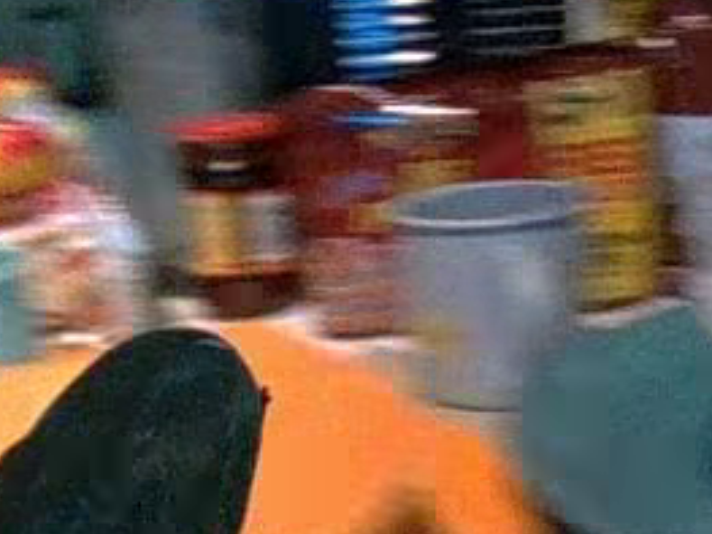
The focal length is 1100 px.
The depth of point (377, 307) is 53.0 centimeters.
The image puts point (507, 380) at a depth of 41.0 centimeters.
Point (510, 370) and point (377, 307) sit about 13.2 centimeters from each other.
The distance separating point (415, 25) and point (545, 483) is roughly 45.9 centimeters.
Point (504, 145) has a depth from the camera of 50.9 centimeters.
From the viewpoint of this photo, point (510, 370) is 40.8 centimeters away.
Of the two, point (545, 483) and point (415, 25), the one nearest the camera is point (545, 483).
